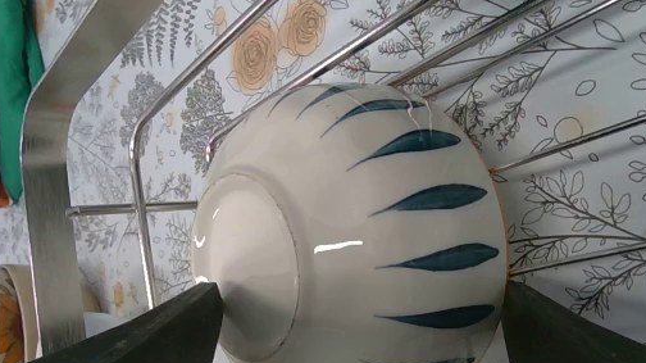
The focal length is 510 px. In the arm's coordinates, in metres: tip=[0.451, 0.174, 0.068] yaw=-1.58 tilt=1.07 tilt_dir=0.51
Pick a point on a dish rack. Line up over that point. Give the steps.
Dish rack: pixel (85, 57)
Where the gripper would land: (361, 294)
Offset right in the image ~ -0.053 m
Offset up in the image ~ 0.069 m
Image right, in the arm's axes = (cos(yaw), sin(yaw)) = (cos(-1.58), sin(-1.58)) = (-0.009, -1.000)
Image up, in the arm's axes = (-sin(yaw), cos(yaw)) = (1.000, -0.009)
Move = offset right * image right + offset up * image up = -0.053 * (-0.009, -1.000) + 0.069 * (1.000, -0.009) = (0.069, 0.052) m
New position = tip + move = (0.451, 0.174) + (0.069, 0.052) = (0.520, 0.226) m
Distance to move = sqrt(0.069**2 + 0.052**2) = 0.086 m
Lined up to begin with (within 0.02 m)? 0.086 >= 0.02, so no
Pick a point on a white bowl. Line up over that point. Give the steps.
White bowl: pixel (349, 243)
Where the gripper would land: (361, 294)
Offset right in the image ~ 0.017 m (measured parallel to the ground, though from here the point appears left of the landing spot)
Offset up in the image ~ 0.017 m
Image right, in the arm's axes = (cos(yaw), sin(yaw)) = (cos(-1.58), sin(-1.58)) = (-0.009, -1.000)
Image up, in the arm's axes = (-sin(yaw), cos(yaw)) = (1.000, -0.009)
Move = offset right * image right + offset up * image up = 0.017 * (-0.009, -1.000) + 0.017 * (1.000, -0.009) = (0.017, -0.017) m
New position = tip + move = (0.451, 0.174) + (0.017, -0.017) = (0.468, 0.157) m
Distance to move = sqrt(0.017**2 + (-0.017)**2) = 0.024 m
Lined up to begin with (within 0.02 m)? 0.024 >= 0.02, so no
